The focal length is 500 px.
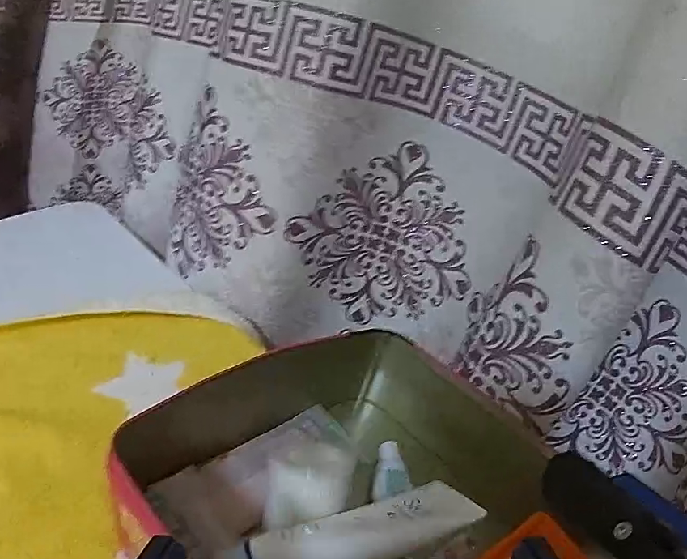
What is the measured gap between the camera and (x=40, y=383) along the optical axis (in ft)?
0.803

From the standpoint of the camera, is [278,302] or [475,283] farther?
[278,302]

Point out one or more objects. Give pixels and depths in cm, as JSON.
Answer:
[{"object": "patterned curtain", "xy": [422, 162], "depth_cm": 32.7}, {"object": "white cleanser tube", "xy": [349, 551], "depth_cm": 16.1}]

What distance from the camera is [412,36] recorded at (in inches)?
11.03

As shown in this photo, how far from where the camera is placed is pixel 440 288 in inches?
13.73

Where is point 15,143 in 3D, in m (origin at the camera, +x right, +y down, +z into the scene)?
(-0.401, -0.198, 0.514)

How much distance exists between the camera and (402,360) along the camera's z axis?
0.279 m

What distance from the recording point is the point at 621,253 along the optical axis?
189 mm

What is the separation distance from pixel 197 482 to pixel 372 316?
21.8 centimetres

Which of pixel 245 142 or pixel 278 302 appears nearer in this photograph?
pixel 245 142

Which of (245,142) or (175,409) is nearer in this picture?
(175,409)

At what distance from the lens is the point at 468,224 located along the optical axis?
326 mm

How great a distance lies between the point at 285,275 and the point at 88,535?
0.215 m

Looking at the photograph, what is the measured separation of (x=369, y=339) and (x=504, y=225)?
0.118m

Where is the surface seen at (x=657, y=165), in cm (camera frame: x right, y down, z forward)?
(12.4, -5.4, 17.1)

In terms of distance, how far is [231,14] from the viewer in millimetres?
285

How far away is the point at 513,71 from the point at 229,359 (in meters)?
0.252

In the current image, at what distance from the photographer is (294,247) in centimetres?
33.8
